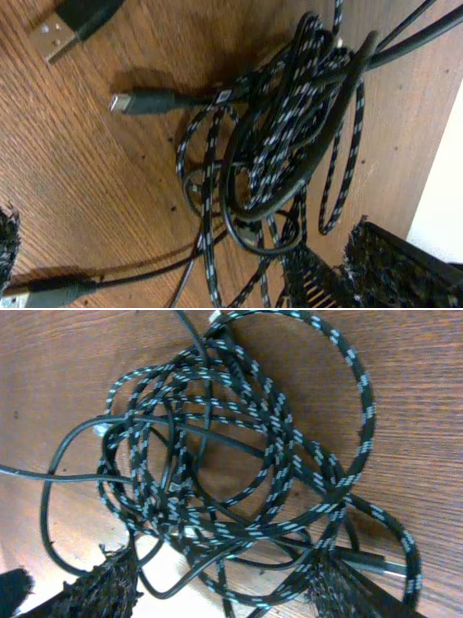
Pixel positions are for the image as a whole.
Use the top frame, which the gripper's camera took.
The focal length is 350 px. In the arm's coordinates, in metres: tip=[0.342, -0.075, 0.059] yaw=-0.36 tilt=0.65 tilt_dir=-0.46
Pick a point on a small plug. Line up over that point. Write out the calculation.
Small plug: pixel (130, 104)
Where the gripper would land: (74, 118)
Gap right in the picture ≈ 0.026 m
Gap up in the picture ≈ 0.000 m
Picture right, in the arm's axes = (cos(yaw), sin(yaw)) = (cos(-0.36), sin(-0.36)) = (0.936, -0.352)
Picture up, in the arm's axes = (-sin(yaw), cos(yaw)) = (0.352, 0.936)
Move = gap right × picture right + gap up × picture up = 0.026 × (0.936, -0.352) + 0.000 × (0.352, 0.936) = (0.024, -0.009) m
Target = tip + move = (0.342, -0.075) + (0.024, -0.009) = (0.366, -0.084) m
Distance to move = √(0.024² + (-0.009)²) = 0.026 m
Lined up before moving (within 0.02 m)? 0.026 ≥ 0.02, so no
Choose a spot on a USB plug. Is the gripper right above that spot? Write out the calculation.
USB plug: pixel (63, 32)
Where the gripper would land: (74, 118)
Gap right in the picture ≈ 0.001 m
Gap up in the picture ≈ 0.038 m
Picture right, in the arm's axes = (cos(yaw), sin(yaw)) = (cos(-0.36), sin(-0.36)) = (0.936, -0.352)
Picture up, in the arm's axes = (-sin(yaw), cos(yaw)) = (0.352, 0.936)
Move = gap right × picture right + gap up × picture up = 0.001 × (0.936, -0.352) + 0.038 × (0.352, 0.936) = (0.014, 0.035) m
Target = tip + move = (0.342, -0.075) + (0.014, 0.035) = (0.356, -0.040) m
Distance to move = √(0.014² + 0.035²) = 0.038 m
Lined up (within 0.02 m)? 0.038 ≥ 0.02, so no
